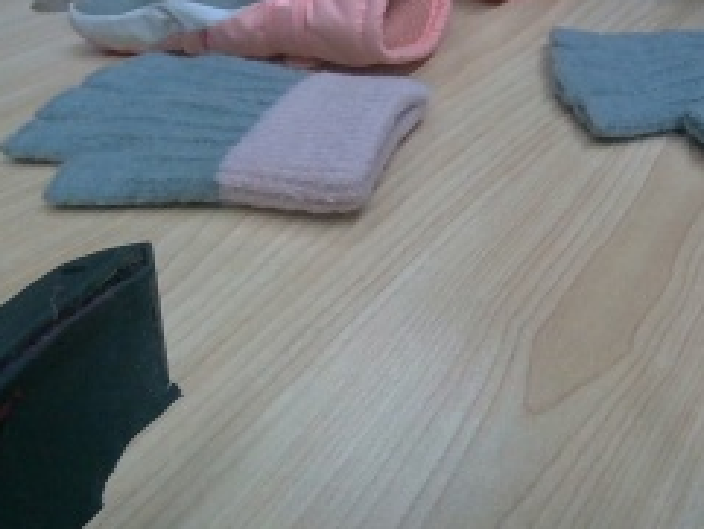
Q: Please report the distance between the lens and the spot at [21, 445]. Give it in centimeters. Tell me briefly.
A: 6.5 centimeters, roughly.
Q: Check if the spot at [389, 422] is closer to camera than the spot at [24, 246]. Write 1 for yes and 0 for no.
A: 1
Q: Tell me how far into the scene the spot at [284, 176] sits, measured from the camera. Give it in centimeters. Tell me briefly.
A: Depth: 21.4 centimeters.
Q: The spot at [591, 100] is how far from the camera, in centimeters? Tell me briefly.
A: 24.1 centimeters from the camera.
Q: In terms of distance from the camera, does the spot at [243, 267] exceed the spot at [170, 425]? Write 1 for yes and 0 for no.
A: 1
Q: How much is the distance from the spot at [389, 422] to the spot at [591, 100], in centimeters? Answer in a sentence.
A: I'd say 16.1 centimeters.
